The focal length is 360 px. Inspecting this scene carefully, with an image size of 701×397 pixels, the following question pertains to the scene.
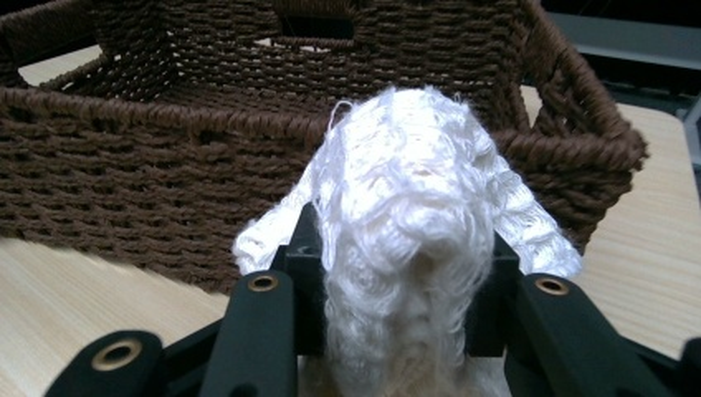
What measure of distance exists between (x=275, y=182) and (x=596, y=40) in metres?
1.84

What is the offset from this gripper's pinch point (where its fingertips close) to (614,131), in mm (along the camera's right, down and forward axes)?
(81, -29, 9)

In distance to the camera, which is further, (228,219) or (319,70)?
(319,70)

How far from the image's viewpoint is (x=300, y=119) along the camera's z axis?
0.13 m

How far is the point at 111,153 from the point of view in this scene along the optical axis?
0.17 meters

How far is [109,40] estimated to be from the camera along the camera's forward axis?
1.113ft

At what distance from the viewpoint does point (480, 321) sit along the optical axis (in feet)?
0.25

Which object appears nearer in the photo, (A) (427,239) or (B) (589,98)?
(A) (427,239)

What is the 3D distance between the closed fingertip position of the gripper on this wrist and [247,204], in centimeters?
7.9

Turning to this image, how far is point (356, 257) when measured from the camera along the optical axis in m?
0.07

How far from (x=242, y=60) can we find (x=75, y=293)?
28.3 cm

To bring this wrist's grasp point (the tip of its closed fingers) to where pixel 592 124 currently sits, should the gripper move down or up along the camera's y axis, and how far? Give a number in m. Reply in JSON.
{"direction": "up", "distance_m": 0.035}

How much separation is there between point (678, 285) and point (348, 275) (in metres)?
0.25

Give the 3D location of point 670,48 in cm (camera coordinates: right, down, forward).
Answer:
(125.1, -58.4, 139.7)

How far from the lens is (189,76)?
43.4 cm

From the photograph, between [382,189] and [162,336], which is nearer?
[382,189]

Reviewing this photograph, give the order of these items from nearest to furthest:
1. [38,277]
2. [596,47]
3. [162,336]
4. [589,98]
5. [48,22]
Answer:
1. [589,98]
2. [162,336]
3. [38,277]
4. [48,22]
5. [596,47]

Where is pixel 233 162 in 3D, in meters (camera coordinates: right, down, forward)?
(-0.050, -0.015, 0.155)

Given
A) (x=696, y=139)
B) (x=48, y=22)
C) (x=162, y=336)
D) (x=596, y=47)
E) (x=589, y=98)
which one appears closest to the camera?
(x=589, y=98)

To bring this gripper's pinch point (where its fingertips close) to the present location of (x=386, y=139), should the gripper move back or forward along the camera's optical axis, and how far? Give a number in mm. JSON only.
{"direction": "back", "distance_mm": 33}

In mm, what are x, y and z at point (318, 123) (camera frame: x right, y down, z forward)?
(-12, -27, 131)

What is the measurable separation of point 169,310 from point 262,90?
281 mm

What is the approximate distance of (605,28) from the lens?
4.839ft

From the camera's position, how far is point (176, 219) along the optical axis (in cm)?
19.0

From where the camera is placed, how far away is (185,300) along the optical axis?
22.0cm

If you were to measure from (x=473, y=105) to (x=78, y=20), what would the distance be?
0.37m

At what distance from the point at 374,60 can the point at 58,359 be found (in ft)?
1.12
